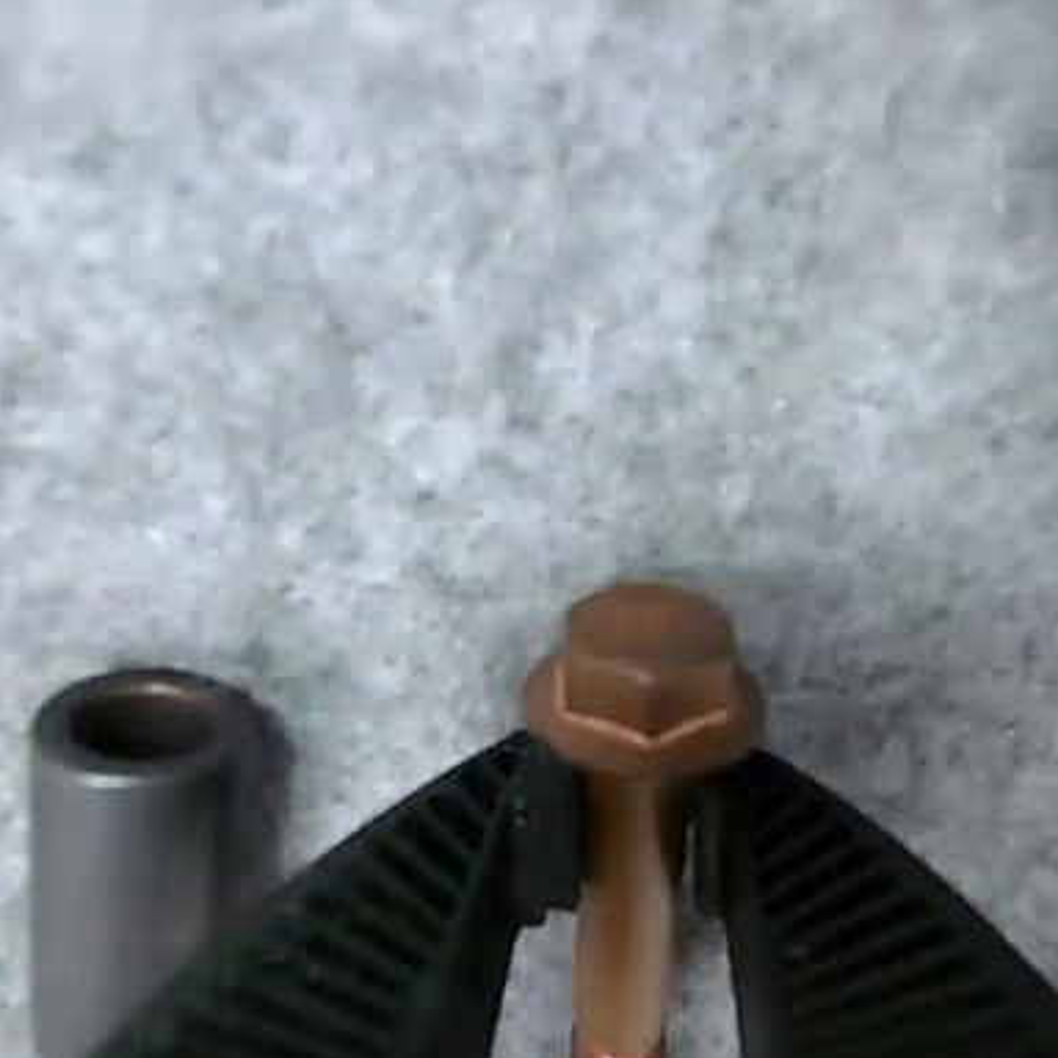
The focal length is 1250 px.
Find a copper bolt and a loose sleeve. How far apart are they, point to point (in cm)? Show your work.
Copper bolt: pixel (639, 705), depth ≈ 10.5 cm
Loose sleeve: pixel (136, 830), depth ≈ 11.4 cm
Offset across the image ≈ 4.7 cm
Depth offset = 11.4 - 10.5 = 0.9 cm
Distance = √(offset across the image² + depth offset²) = √(4.7² + 0.9²) = 4.8 cm
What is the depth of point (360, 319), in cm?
11.1
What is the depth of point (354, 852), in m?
0.110
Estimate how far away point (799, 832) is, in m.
0.112
